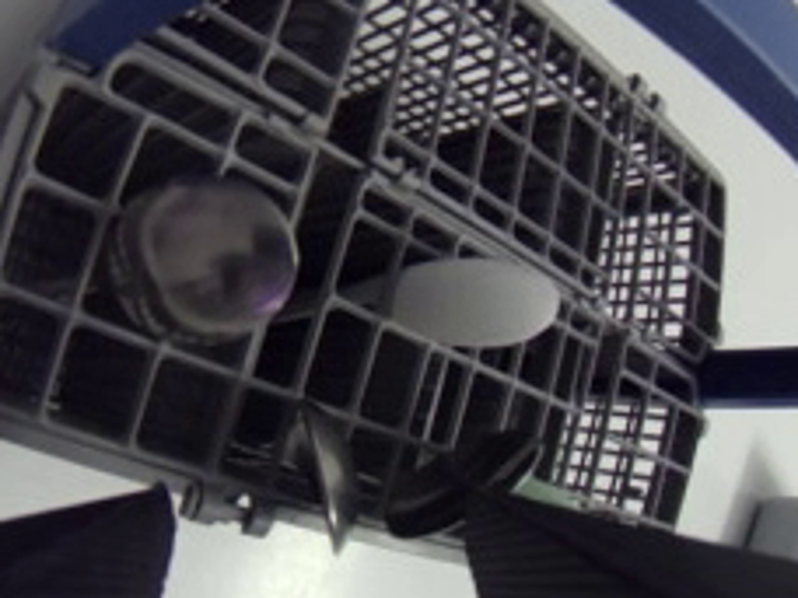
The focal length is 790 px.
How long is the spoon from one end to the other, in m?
0.043 m
